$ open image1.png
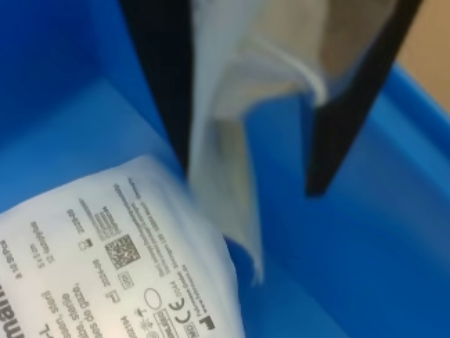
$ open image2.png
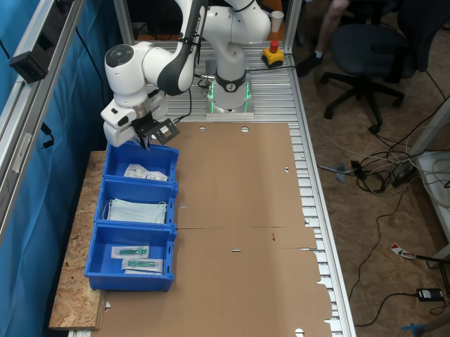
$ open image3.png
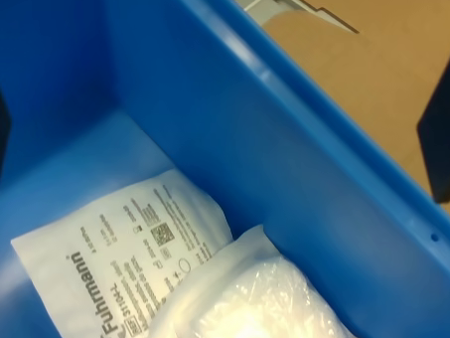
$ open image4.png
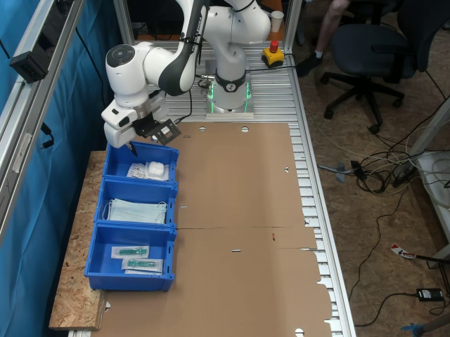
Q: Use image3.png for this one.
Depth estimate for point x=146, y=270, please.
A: 25.0 cm
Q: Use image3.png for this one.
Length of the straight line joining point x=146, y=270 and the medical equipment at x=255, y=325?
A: 5.1 cm
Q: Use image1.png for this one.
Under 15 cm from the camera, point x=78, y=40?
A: no
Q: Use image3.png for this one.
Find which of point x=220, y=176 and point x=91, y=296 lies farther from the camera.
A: point x=220, y=176
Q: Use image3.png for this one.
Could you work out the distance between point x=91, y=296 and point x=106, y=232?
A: 2.7 cm
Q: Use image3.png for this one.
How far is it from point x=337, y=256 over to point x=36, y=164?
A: 15.2 cm
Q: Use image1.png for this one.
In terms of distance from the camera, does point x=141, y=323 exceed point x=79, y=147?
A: no
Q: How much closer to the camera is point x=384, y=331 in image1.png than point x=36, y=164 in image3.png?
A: 4.0 cm
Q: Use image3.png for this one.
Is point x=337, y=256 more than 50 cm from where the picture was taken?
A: no
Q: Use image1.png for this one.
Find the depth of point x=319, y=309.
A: 28.8 cm
